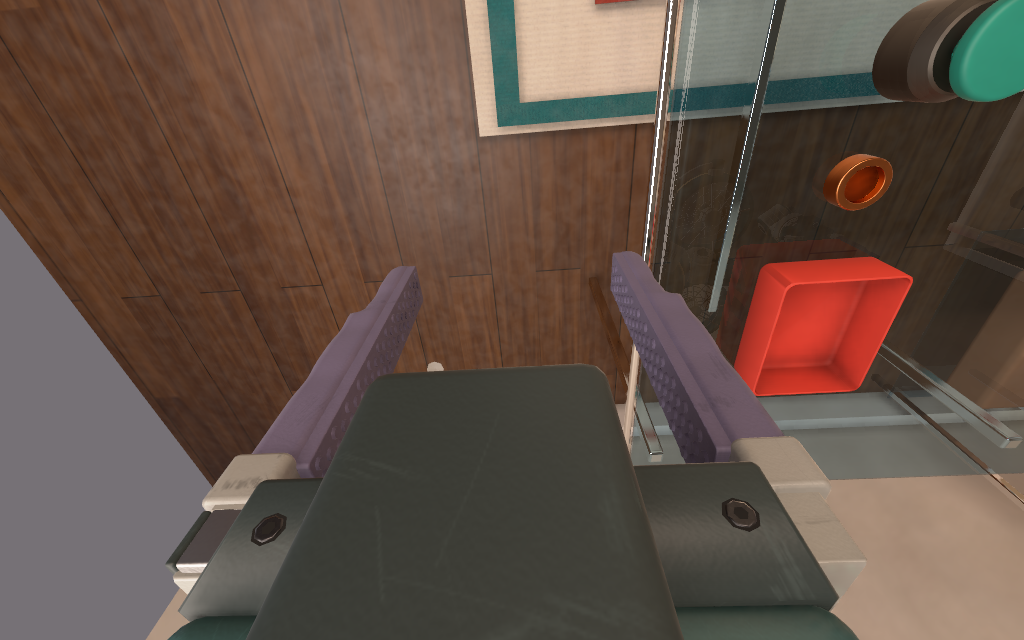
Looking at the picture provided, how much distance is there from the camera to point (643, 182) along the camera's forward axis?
1110 millimetres

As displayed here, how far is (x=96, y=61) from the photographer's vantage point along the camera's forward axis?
976mm

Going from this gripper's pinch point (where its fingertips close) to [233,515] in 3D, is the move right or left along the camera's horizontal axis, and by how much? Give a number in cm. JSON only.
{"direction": "left", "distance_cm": 5.0}

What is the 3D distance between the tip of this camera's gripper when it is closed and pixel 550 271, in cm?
110.6

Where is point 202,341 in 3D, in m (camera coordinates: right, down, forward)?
(-1.115, 0.077, 1.423)

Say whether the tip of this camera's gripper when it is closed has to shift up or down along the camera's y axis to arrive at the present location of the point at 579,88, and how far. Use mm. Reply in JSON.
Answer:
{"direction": "up", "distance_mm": 554}

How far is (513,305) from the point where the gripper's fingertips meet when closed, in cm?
115.9

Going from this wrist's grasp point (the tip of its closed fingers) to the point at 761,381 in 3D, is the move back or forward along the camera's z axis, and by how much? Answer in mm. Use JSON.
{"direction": "forward", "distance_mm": 349}

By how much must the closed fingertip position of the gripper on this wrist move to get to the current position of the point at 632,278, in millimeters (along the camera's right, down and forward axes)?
(42, 3, -28)

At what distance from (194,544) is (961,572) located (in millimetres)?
1665

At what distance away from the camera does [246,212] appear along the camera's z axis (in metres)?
1.171

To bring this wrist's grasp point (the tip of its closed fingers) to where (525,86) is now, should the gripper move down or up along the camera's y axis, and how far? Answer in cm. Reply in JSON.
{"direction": "up", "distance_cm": 55.9}

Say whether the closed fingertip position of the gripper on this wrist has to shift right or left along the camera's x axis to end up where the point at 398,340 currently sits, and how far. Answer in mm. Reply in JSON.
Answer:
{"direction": "left", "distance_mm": 41}

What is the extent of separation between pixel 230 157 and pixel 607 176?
1045mm

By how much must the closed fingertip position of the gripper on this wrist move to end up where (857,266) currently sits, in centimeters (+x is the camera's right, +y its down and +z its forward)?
(37.9, -4.1, 26.6)

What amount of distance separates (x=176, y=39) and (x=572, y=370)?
1.393 meters

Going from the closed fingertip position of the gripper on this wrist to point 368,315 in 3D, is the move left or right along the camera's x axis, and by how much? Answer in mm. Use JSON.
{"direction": "left", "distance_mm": 48}

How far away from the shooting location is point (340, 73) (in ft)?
3.223

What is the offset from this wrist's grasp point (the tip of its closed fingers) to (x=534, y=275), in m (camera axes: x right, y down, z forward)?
(0.071, -0.125, 1.099)

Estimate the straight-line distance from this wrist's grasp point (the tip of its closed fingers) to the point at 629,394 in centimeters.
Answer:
48.3
